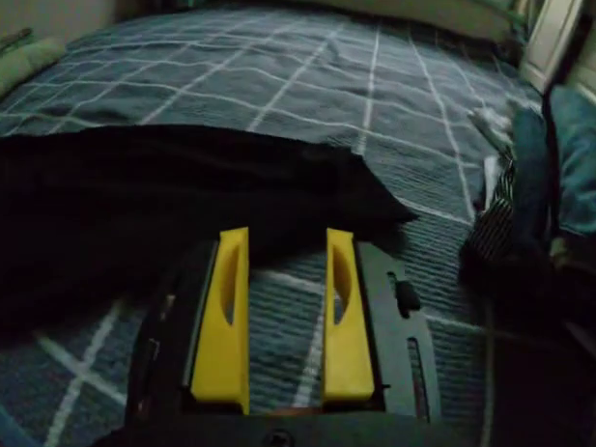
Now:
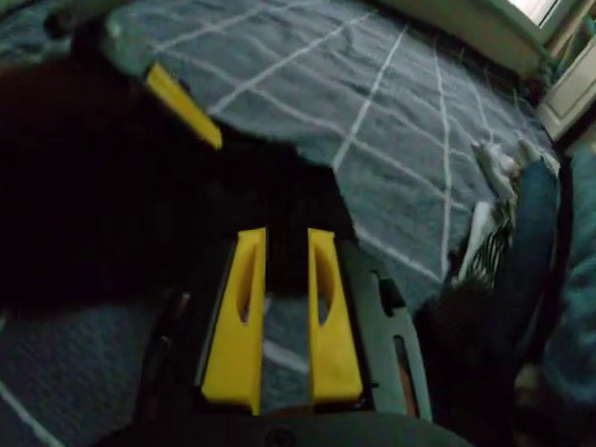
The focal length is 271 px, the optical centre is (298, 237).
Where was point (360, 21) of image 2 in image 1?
[339, 32]
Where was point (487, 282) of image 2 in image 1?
[507, 205]
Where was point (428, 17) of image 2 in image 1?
[396, 12]
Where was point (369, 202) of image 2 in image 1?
[397, 176]
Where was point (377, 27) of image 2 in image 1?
[355, 34]
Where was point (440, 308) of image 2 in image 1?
[478, 235]
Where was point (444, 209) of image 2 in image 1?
[458, 170]
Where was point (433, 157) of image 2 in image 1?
[437, 132]
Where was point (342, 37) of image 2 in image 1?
[328, 50]
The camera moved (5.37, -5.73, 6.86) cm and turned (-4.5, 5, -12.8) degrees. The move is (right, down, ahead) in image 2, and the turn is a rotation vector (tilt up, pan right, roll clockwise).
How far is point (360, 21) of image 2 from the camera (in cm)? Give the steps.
Same point in image 1: (339, 32)
Lens distortion: too large to triangulate
Depth ≈ 104.0 cm
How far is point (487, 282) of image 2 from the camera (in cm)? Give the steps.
Same point in image 1: (507, 205)
Lens distortion: too large to triangulate
Depth ≈ 25.8 cm
